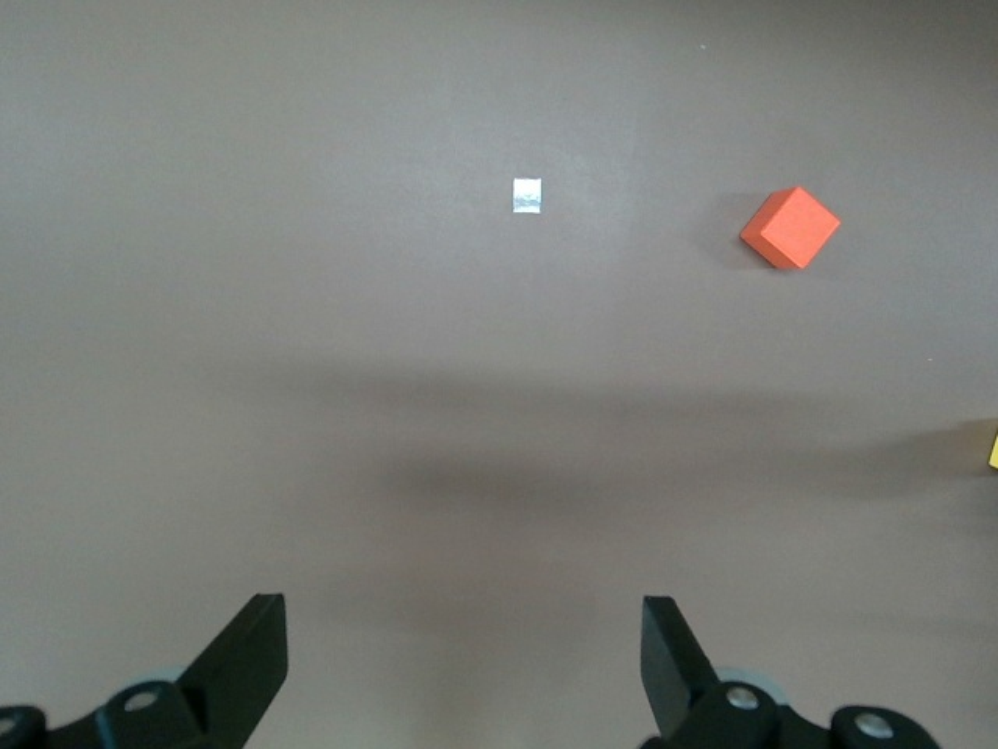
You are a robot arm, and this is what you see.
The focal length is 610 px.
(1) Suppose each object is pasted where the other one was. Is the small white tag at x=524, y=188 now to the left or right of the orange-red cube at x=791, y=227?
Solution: right
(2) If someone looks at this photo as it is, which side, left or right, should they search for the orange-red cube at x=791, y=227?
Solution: right
